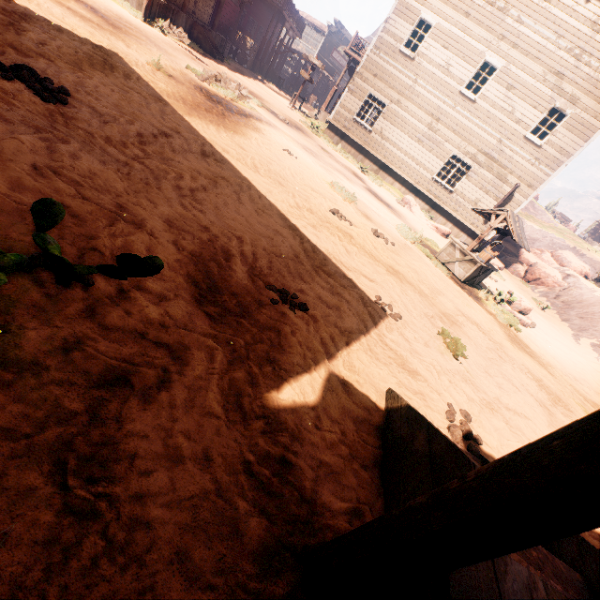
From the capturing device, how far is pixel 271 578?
51.6 inches

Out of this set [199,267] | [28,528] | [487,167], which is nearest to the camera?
[28,528]

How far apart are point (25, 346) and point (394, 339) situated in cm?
375

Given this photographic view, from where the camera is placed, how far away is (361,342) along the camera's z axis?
3611 mm

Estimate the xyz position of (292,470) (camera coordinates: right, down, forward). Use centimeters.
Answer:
(-5, 101, 179)

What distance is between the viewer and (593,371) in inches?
398

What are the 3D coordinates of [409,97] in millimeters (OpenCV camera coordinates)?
(6087, -11259, 16719)

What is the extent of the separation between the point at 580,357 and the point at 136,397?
14367 millimetres

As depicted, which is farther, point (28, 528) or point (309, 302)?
point (309, 302)

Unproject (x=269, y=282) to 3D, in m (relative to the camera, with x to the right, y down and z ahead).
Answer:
(-0.34, -0.20, 3.39)

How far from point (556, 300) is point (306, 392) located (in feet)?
67.6

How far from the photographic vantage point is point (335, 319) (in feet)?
12.1

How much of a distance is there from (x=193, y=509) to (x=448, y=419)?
118 inches

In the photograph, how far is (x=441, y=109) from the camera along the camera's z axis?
1627 cm

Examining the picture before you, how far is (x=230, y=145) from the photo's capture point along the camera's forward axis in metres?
6.57

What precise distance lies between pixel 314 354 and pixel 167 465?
166 cm

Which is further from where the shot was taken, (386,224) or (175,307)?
(386,224)

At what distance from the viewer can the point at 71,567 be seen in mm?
1016

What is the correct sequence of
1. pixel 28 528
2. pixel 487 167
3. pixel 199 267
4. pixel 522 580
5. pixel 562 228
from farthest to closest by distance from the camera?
pixel 562 228
pixel 487 167
pixel 199 267
pixel 522 580
pixel 28 528

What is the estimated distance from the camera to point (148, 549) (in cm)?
116

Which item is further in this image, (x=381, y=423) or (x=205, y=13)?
(x=205, y=13)

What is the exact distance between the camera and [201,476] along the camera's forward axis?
56.4 inches

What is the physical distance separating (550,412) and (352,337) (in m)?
4.55
